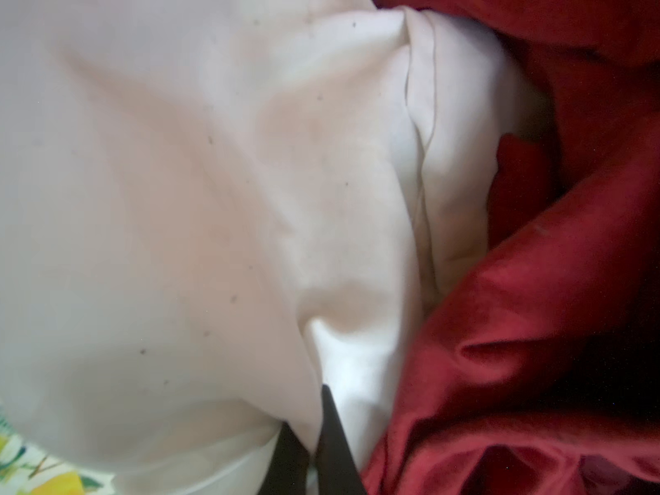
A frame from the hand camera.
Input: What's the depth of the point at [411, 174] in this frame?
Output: roughly 105 millimeters
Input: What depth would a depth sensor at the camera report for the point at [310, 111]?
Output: roughly 96 millimeters
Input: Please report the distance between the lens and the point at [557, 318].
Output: roughly 79 millimeters
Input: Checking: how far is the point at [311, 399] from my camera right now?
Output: roughly 84 millimeters
